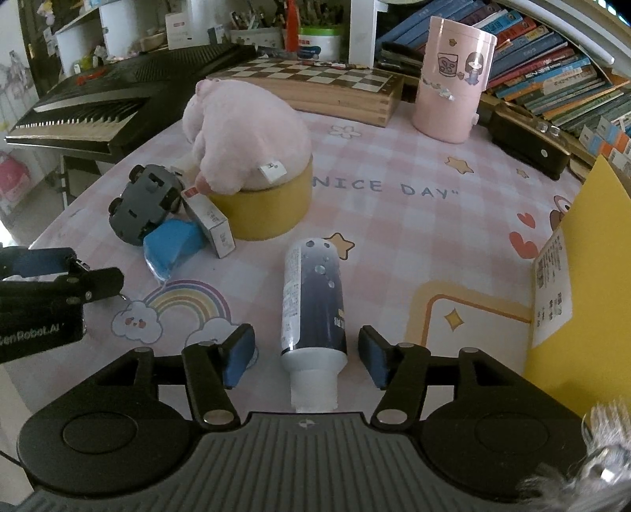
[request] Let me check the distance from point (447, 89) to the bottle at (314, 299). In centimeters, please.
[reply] ~31.2 centimeters
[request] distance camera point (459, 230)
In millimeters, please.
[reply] ~224 millimeters
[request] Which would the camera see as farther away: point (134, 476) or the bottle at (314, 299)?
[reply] the bottle at (314, 299)
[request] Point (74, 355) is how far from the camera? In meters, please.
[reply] ~0.150 meters
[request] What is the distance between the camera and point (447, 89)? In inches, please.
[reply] ~10.9 inches
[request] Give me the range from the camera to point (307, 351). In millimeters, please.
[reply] ~117 millimeters
